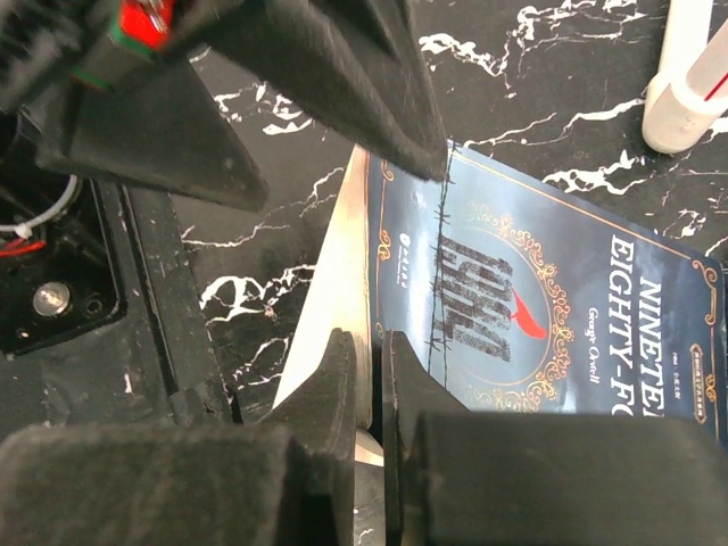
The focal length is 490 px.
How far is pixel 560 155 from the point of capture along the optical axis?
309 mm

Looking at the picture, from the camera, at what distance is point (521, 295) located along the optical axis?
204 millimetres

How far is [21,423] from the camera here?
26.6 centimetres

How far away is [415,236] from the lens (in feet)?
0.62

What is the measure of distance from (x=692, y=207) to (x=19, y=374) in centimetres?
40.1

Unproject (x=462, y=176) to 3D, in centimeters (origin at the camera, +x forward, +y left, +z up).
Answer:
(21.5, -4.3, 4.2)

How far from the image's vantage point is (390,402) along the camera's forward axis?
90 millimetres

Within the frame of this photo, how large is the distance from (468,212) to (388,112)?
9.8 centimetres

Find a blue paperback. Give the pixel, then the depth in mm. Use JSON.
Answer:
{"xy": [534, 307], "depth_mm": 205}

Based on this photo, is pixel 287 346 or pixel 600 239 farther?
pixel 287 346

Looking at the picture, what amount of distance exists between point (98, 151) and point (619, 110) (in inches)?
12.05

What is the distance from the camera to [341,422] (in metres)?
0.08

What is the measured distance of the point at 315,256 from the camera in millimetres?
292

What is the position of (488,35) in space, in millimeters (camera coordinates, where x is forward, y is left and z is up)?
(348, -89, 168)

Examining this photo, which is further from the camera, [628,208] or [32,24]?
[628,208]

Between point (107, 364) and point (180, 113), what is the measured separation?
16.4 centimetres

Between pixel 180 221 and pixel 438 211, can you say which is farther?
pixel 180 221

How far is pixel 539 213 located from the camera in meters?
0.23
